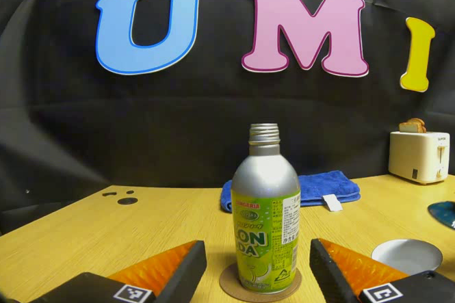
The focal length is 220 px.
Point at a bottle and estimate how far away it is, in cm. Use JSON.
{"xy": [265, 214], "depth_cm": 16.0}
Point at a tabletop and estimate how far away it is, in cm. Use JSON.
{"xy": [94, 234], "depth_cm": 24.8}
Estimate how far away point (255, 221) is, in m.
0.162
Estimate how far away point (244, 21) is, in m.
0.466
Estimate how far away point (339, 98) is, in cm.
54.6
